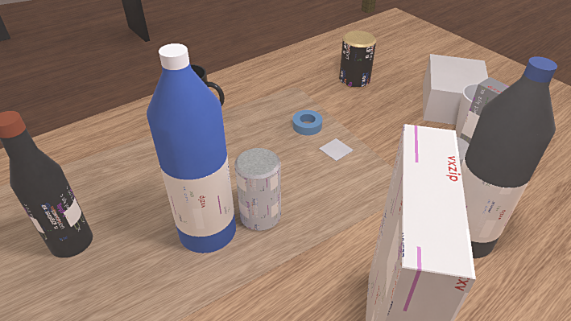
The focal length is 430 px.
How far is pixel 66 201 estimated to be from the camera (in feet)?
1.981

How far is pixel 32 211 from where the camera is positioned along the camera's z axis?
0.586 meters

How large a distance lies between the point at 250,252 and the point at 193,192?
0.147 meters

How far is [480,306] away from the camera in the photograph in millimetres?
588

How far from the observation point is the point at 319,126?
33.98 inches

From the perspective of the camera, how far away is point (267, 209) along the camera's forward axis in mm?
654

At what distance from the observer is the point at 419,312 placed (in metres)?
0.346

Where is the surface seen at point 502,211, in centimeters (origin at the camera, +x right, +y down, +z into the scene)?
(29.4, 6.9, 57.3)

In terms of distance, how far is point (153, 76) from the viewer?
2702 mm

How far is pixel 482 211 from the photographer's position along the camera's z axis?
0.580 meters

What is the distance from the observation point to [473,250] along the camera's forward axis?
63.4 centimetres

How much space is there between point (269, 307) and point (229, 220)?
0.138m

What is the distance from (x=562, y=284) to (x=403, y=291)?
0.429 meters

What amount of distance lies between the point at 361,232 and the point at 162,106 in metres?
0.364

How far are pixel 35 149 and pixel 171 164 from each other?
0.170 meters

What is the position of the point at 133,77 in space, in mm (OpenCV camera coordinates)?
(-921, -503, 2694)

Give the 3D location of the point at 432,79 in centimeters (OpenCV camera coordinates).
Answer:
(30.3, -16.8, 87.8)

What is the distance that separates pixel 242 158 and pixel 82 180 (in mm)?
323
